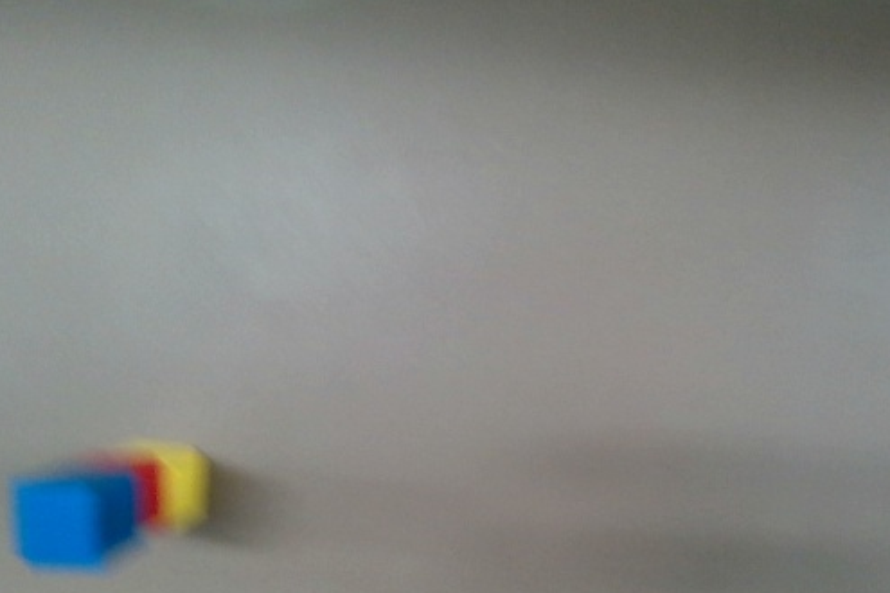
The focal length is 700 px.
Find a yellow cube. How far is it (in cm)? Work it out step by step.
Pixel: (184, 468)
Edges: (157, 441), (196, 523)
Span in pixels = sqrt((196 - 157)^2 + (523 - 441)^2) = 91 px
True span: about 7.2 cm
Distance = focal length * true span / span in pixels = 700 * 7.2 / 91 = 55.4 cm
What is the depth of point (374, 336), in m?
0.524
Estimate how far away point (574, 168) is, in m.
0.499
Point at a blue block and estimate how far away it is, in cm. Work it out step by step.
Pixel: (76, 518)
Edges: (74, 471), (74, 568)
Span in pixels = 568 - 471 = 97 px
True span: about 5.9 cm
Distance = focal length * true span / span in pixels = 700 * 5.9 / 97 = 42.6 cm
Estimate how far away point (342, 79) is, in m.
0.501
